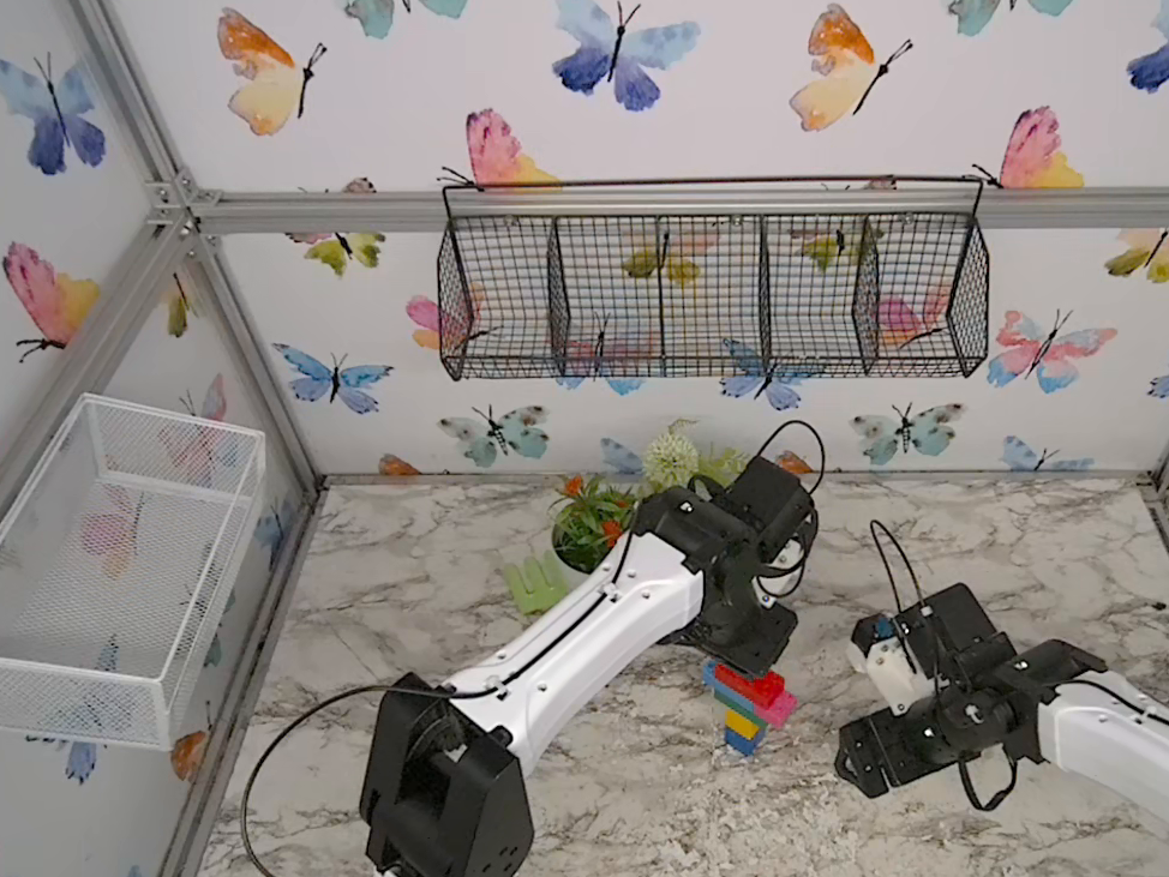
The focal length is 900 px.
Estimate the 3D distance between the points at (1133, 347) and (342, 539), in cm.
102.8
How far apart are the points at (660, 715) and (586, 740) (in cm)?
8.6
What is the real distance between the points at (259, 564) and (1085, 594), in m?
1.048
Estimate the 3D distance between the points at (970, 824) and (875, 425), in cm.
54.1
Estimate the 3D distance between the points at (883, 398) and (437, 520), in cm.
60.9
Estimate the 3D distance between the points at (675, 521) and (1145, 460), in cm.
91.1
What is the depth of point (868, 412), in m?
1.199
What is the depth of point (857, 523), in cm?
119.7
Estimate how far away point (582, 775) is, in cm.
96.2
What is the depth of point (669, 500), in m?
0.635
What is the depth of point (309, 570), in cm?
114.5
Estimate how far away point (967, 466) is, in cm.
126.9
